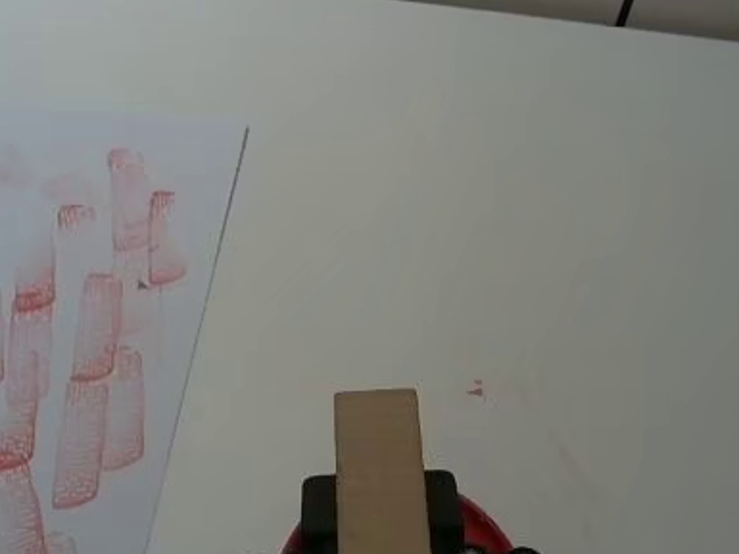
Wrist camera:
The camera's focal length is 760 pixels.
(1) Depth to the spot at pixel x=323, y=64, please. Round it.
Solution: 0.33 metres
(2) is the stamp at pixel x=381, y=503 further away than 0.3 metres from cam
Reply YES or NO.
Solution: NO
(3) Quick check: how far is the spot at pixel x=628, y=390 from the spot at pixel x=336, y=357? Round it.
Solution: 0.10 metres
(4) What depth would a depth sensor at the camera report for the spot at pixel x=404, y=236? Round it.
Solution: 0.28 metres
(5) how far behind the spot at pixel x=50, y=539, depth-wise, is the spot at pixel x=628, y=390? Round it.
Solution: 0.05 metres
(6) Report the depth value at the spot at pixel x=336, y=357. Round it.
Solution: 0.25 metres
(7) Determine whether the spot at pixel x=135, y=407 is located at a distance greater than 0.47 metres from the camera. Reply YES or NO.
Solution: NO
(8) In this picture, how far from the camera is the spot at pixel x=52, y=551? Round it.
Solution: 0.21 metres
